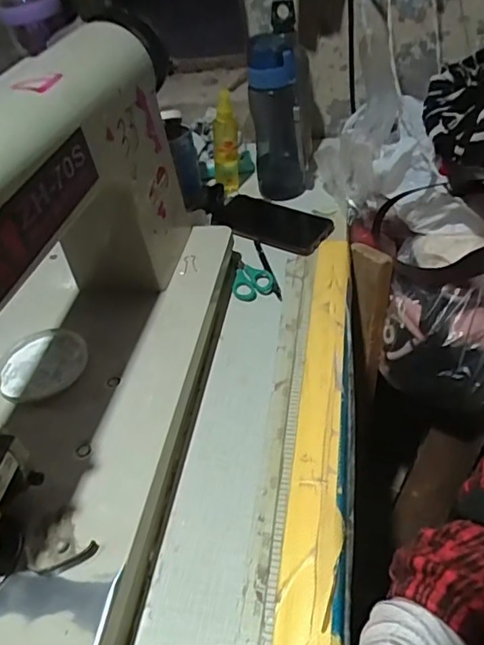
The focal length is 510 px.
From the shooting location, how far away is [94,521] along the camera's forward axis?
0.39 m

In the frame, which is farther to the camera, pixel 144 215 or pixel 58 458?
pixel 144 215

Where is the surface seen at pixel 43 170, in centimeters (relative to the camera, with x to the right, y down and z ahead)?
(-14.1, -10.8, 36.5)

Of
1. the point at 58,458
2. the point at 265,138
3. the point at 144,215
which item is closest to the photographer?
the point at 58,458

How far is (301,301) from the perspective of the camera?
62.4 cm

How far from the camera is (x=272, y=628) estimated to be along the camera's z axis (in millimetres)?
370

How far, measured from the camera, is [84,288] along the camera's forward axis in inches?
23.40

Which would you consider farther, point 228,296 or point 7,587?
point 228,296

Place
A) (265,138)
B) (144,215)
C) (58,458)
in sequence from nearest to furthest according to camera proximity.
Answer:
1. (58,458)
2. (144,215)
3. (265,138)

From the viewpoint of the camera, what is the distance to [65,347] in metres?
0.53

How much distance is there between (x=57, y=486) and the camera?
41.6 cm

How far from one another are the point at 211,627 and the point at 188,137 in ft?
2.06

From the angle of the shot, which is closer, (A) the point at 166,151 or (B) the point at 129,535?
(B) the point at 129,535

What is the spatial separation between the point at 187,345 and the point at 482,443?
55.1 centimetres

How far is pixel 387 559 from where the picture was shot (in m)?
0.98

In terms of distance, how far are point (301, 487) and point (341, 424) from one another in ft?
0.25

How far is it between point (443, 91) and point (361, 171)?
0.542 feet

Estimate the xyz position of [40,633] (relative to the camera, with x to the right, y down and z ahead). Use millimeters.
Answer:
(-132, 203, 337)

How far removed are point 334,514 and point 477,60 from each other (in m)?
0.71

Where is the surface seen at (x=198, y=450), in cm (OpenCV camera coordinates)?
(-4.1, 12.2, 48.9)

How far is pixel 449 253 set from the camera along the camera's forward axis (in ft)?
2.28

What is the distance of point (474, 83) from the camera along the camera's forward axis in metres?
0.74

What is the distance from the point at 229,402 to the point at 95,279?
20.9 centimetres
